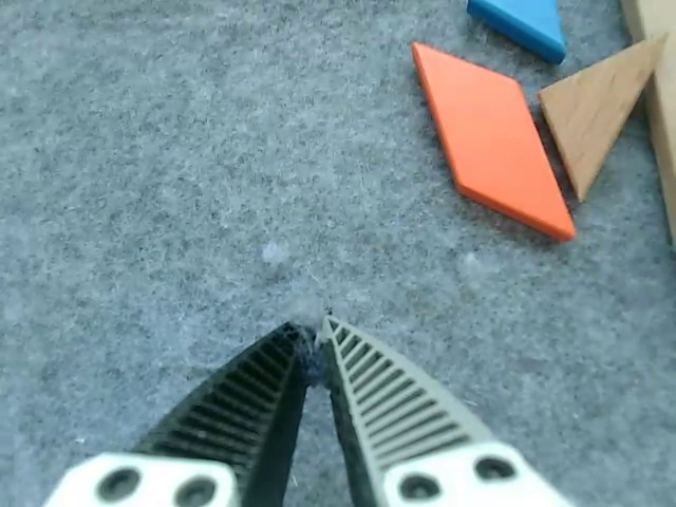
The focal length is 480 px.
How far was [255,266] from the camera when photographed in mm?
157

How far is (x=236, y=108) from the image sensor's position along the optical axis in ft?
0.557

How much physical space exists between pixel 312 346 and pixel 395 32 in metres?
0.109

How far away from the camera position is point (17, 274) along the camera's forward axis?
0.578 feet

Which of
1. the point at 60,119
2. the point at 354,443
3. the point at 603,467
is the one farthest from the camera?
the point at 60,119

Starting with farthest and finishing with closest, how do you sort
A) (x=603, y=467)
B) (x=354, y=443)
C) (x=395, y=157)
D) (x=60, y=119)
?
(x=60, y=119)
(x=395, y=157)
(x=603, y=467)
(x=354, y=443)

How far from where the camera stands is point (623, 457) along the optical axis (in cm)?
12.6

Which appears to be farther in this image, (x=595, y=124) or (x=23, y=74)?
(x=23, y=74)

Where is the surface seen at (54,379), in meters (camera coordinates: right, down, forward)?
(-0.097, 0.043, 0.165)

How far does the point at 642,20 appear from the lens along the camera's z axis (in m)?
0.141

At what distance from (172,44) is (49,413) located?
0.139 meters

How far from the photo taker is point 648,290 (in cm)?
13.3

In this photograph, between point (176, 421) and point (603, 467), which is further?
point (603, 467)

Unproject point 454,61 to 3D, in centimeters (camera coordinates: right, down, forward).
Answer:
(3.6, -5.9, 14.6)

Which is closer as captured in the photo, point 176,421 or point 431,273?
point 176,421

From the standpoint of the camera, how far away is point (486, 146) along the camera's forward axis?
0.458 ft

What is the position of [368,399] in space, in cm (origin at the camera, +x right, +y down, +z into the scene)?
(0.6, 2.9, 9.6)

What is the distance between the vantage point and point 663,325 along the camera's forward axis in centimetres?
13.0

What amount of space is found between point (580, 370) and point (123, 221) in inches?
6.10

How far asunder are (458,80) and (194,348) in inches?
4.65

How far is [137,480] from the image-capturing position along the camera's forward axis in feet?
0.241

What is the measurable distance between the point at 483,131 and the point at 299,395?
0.299ft

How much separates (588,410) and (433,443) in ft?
0.234
